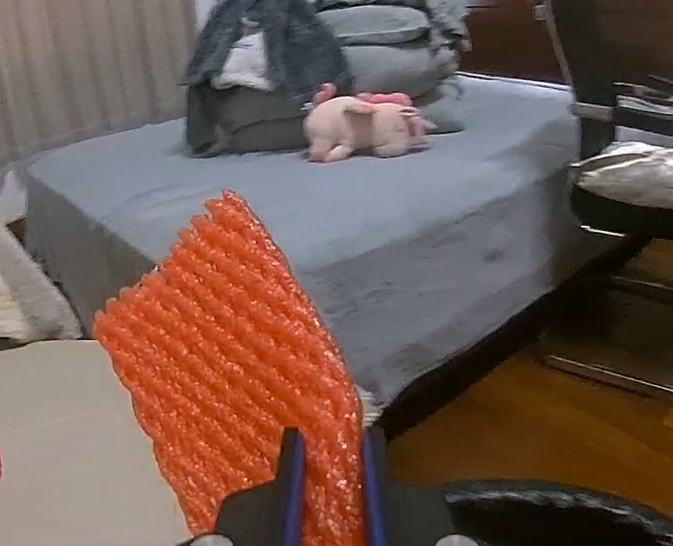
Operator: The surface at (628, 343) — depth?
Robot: Approximately 124.3 centimeters
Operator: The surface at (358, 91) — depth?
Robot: Approximately 142.0 centimeters
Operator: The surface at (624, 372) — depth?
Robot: Approximately 113.8 centimeters
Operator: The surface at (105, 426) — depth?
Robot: Approximately 43.7 centimeters
